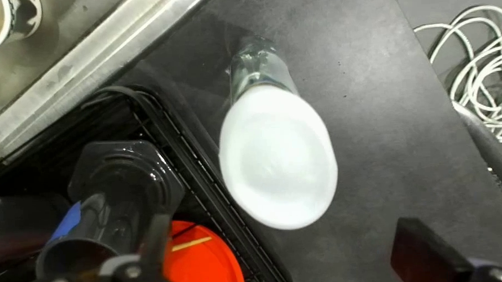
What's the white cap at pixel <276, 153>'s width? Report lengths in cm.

About 4.9 centimeters.

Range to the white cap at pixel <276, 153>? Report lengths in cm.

About 17.6 centimeters.

